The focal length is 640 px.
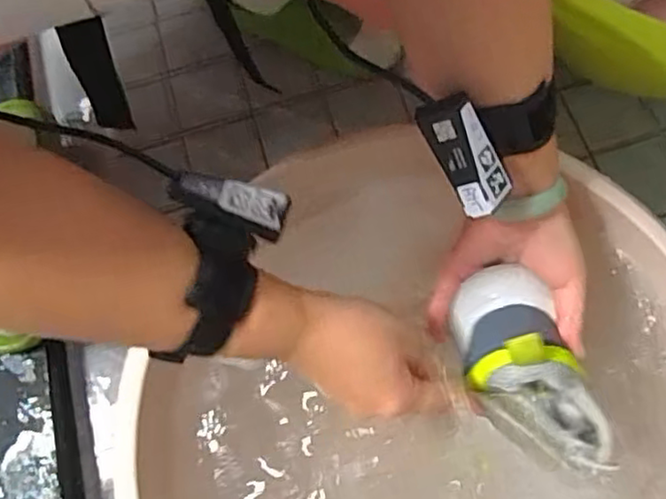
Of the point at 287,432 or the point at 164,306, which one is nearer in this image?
the point at 164,306

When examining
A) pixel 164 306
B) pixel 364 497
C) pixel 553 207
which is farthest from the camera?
pixel 364 497

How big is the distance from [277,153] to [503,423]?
0.362 meters

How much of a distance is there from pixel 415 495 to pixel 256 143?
0.377 m

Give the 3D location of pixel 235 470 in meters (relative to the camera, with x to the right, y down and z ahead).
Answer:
(-0.070, 0.157, 0.491)

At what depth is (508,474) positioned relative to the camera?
0.448m

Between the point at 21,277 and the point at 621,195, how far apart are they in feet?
1.274

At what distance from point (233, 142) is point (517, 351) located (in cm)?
39.1

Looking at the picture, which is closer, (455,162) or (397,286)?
(455,162)

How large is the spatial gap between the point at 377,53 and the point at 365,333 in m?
0.388

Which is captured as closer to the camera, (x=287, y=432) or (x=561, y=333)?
(x=561, y=333)

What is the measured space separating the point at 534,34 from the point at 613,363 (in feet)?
0.852

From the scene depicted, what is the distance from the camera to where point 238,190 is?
0.375 m

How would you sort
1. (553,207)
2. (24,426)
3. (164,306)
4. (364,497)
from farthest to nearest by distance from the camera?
(24,426), (364,497), (553,207), (164,306)

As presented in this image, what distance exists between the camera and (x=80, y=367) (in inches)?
24.87

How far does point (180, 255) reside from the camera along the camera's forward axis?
34.5cm

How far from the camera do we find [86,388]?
2.069 ft

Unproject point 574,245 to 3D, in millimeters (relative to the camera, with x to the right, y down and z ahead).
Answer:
(161, -4, 425)

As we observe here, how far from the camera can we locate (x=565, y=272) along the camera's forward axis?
1.420 ft

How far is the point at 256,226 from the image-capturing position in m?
0.378

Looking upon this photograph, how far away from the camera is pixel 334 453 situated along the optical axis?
18.74 inches

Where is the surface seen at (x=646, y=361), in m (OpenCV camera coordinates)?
(0.228, 0.080, 0.472)

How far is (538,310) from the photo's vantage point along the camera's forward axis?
0.447m
